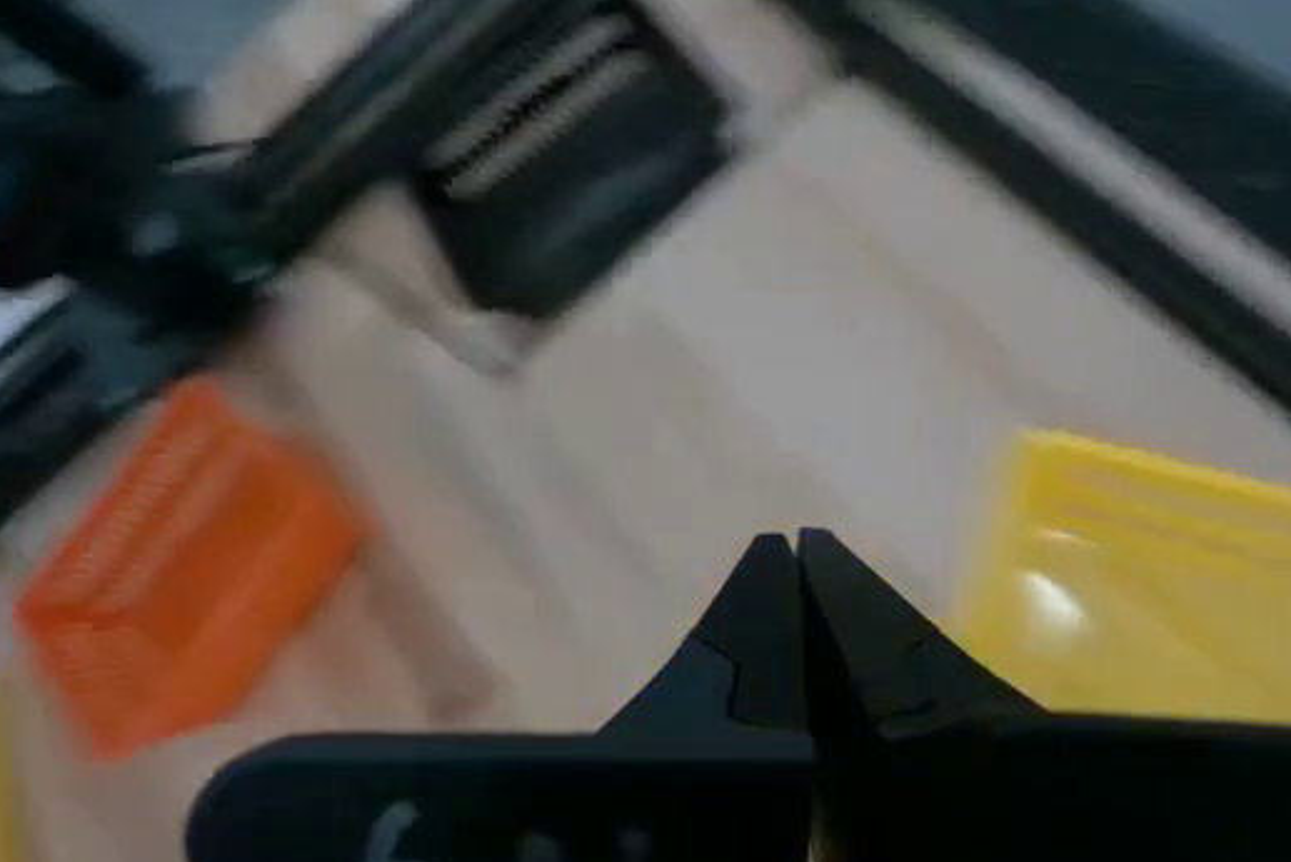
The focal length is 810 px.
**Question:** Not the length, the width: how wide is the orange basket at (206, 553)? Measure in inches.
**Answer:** 6.0 inches

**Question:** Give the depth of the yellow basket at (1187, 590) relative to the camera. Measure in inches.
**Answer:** 10.1 inches

